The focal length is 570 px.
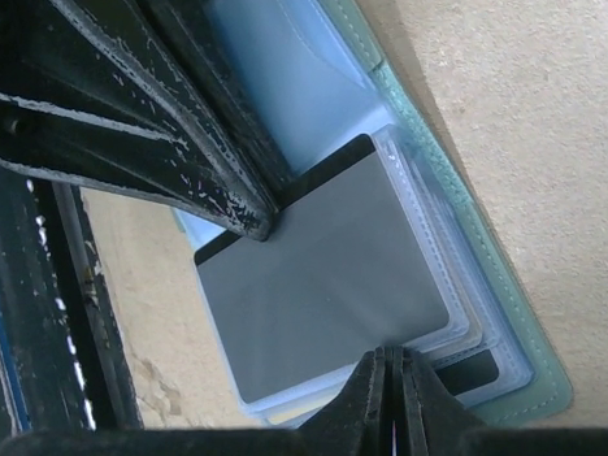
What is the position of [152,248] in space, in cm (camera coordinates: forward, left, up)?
(24.3, 6.0, -0.9)

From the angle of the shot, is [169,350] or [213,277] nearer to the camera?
[213,277]

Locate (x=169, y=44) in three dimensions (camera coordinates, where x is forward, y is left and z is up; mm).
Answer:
(152, 33, 47)

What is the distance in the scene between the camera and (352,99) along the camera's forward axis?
0.161 m

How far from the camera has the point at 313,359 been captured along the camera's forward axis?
16.8cm

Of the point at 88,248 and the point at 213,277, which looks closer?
the point at 213,277

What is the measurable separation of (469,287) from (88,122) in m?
0.109

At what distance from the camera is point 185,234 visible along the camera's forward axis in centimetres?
22.8

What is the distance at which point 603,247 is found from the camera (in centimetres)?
12.6

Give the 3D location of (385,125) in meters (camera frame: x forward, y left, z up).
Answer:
(0.155, -0.023, 0.028)

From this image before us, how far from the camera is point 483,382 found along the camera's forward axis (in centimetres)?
14.1

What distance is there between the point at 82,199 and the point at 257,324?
0.131m

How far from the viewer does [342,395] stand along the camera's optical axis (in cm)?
10.3

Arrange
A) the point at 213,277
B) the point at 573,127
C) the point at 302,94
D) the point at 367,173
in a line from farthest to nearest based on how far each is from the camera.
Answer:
the point at 213,277 > the point at 302,94 > the point at 367,173 > the point at 573,127

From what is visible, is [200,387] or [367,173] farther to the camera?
[200,387]

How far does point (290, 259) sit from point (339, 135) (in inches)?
1.53

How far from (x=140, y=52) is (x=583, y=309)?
12.5 centimetres

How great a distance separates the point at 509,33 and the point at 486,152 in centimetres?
3.0

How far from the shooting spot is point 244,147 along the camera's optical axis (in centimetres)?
16.4

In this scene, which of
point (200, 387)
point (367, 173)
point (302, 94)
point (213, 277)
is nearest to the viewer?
point (367, 173)

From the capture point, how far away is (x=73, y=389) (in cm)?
29.2

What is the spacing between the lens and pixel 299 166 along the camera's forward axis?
0.173 m

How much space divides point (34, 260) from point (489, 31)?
0.249m
